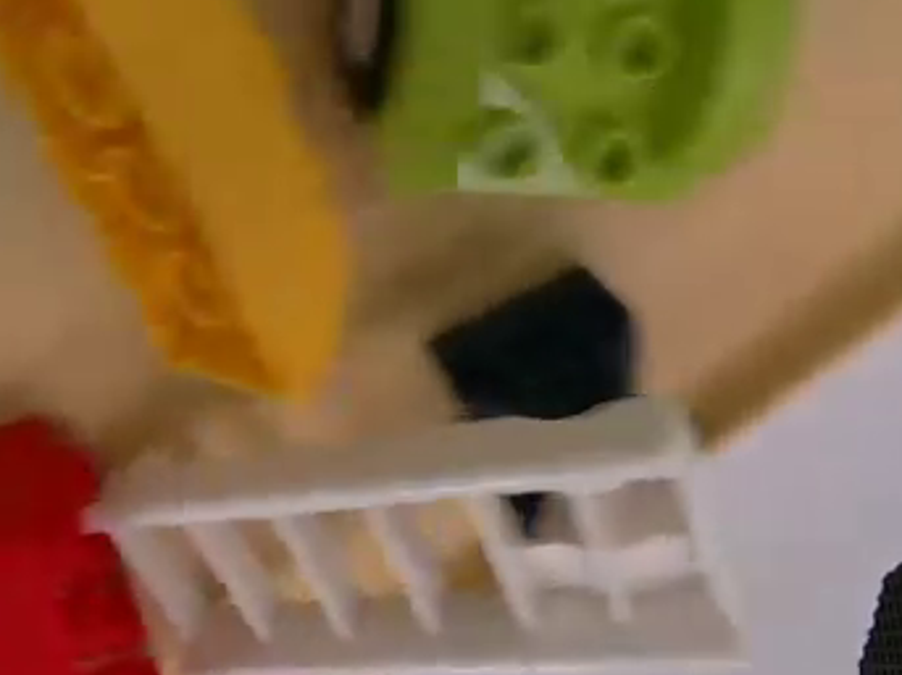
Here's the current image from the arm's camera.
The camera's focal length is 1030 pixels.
The fingertips would draw even with the curved yellow block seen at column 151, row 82 after a forward move of 0.06 m.
The end-effector-frame vertical offset from the gripper line to the curved yellow block comes out to 0.03 m up.
In the photo, the curved yellow block is found to the left of the gripper.
